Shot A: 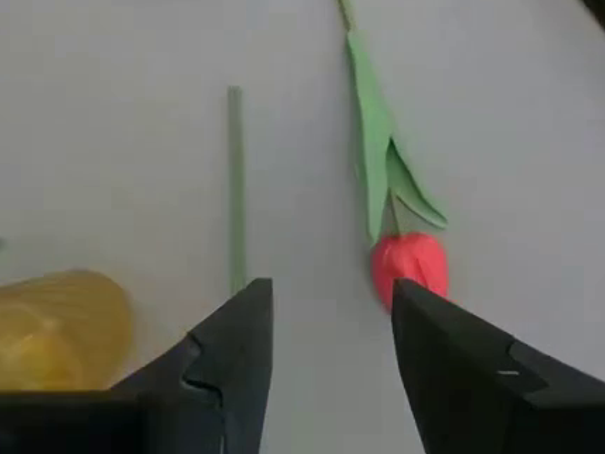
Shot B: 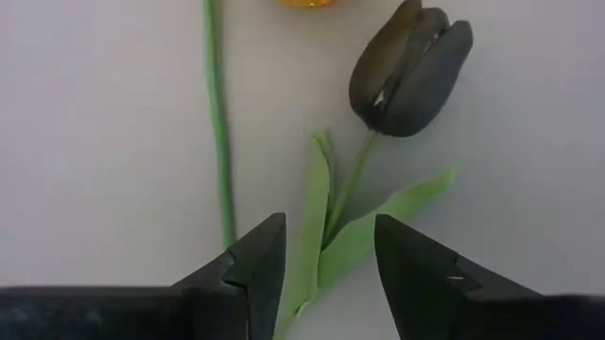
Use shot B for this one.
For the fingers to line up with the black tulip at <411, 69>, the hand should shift 25 millimetres right.
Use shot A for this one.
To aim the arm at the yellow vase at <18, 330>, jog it 110 millimetres left and 40 millimetres down.
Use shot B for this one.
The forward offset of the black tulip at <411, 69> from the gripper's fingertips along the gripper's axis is 12 millimetres.
